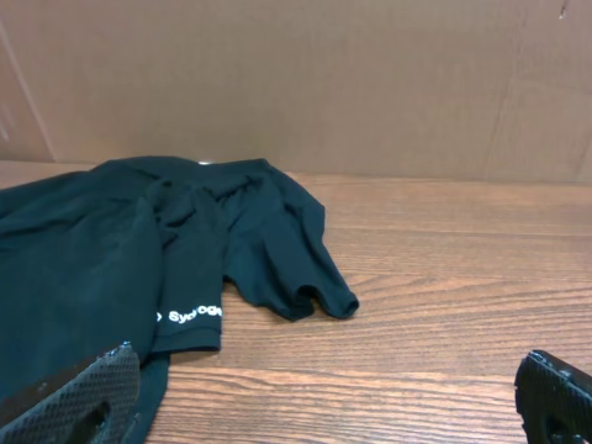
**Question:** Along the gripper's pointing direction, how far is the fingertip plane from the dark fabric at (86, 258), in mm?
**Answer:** Still 255 millimeters.

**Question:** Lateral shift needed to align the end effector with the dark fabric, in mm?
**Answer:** My estimate is 233 millimeters to the left.

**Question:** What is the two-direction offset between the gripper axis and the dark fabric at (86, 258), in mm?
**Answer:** The gripper should go 233 millimeters to the left and 125 millimeters down.

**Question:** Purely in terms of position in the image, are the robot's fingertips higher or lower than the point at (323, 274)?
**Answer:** In the image, the robot's fingertips appear lower than the point at (323, 274).

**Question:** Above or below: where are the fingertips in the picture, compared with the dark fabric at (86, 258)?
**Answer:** The fingertips appear below the dark fabric at (86, 258) in the picture.

